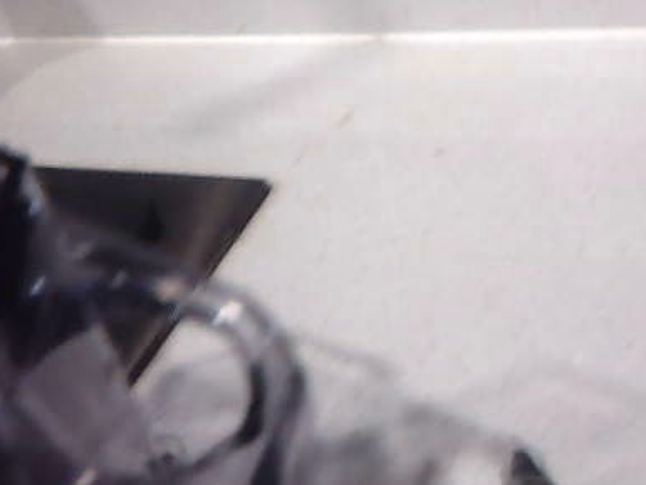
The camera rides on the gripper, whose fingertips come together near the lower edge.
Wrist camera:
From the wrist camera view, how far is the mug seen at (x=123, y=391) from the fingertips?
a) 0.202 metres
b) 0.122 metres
b)
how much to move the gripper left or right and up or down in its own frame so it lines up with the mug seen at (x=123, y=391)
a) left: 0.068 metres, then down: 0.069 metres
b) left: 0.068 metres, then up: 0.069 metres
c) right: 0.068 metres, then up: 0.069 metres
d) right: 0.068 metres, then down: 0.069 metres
a)
